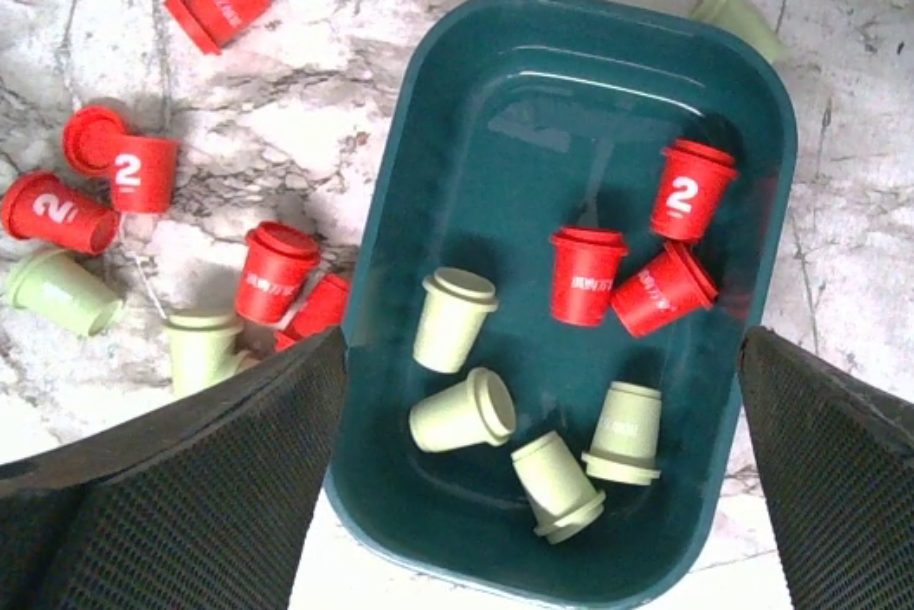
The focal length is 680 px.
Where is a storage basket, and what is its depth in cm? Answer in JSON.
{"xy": [549, 90], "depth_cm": 34.0}
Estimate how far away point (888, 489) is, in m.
0.08
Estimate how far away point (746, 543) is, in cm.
33.2
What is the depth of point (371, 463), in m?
0.31
